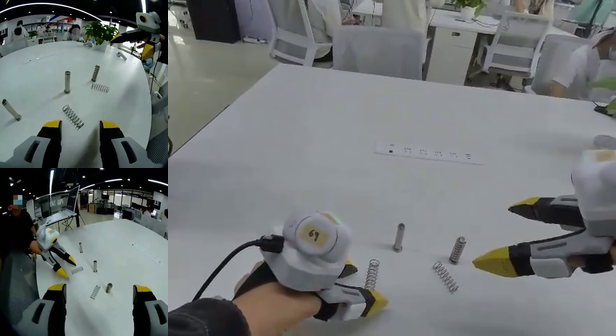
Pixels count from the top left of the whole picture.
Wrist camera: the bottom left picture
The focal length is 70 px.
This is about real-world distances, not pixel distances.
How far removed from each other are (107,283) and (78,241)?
12.85 inches

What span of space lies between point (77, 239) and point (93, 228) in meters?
0.228

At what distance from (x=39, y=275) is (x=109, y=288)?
1.041 feet

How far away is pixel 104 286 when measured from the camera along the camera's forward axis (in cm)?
23.8

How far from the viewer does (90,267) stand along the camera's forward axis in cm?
31.4

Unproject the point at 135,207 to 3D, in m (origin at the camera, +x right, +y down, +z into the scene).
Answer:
(3.110, -2.996, 3.266)

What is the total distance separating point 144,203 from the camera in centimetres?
301.9

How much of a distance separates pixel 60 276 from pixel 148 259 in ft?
1.511

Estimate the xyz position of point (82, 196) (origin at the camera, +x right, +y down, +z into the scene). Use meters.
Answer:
(-0.347, -4.512, 4.846)

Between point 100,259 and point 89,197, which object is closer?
point 100,259

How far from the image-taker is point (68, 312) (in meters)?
0.178

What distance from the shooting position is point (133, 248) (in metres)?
0.384

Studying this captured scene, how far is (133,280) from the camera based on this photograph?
0.753ft

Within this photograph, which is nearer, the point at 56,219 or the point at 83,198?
the point at 56,219

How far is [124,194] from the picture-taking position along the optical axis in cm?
372.8

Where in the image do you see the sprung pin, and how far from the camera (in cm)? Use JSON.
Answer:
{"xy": [109, 288], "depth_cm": 19.1}

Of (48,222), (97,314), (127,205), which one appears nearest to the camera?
(97,314)

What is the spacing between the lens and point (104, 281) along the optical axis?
25.2cm
